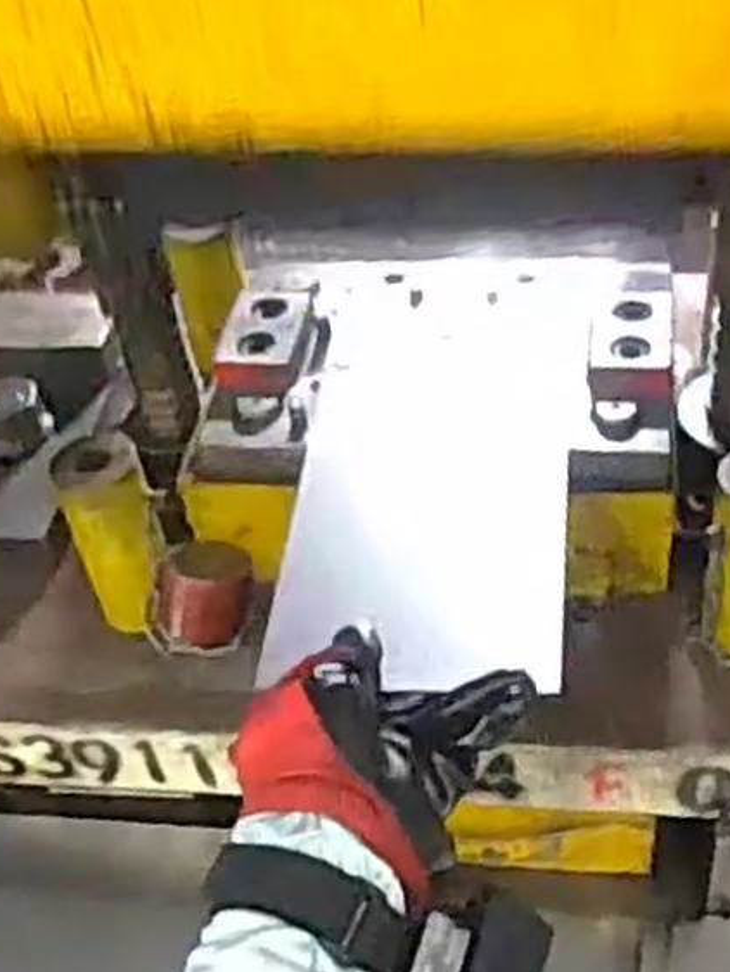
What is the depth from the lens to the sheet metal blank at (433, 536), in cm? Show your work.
Opposite edges: (420, 337), (417, 688)
Physical size across the line of sight ≈ 15.7 cm
Size in the image = √((420 - 417)² + (688 - 337)²) = 351 px
Focal length ≈ 1330 px
Depth = focal length · physical size / size in the image = 1330 · 15.7 / 351 = 59.5 cm
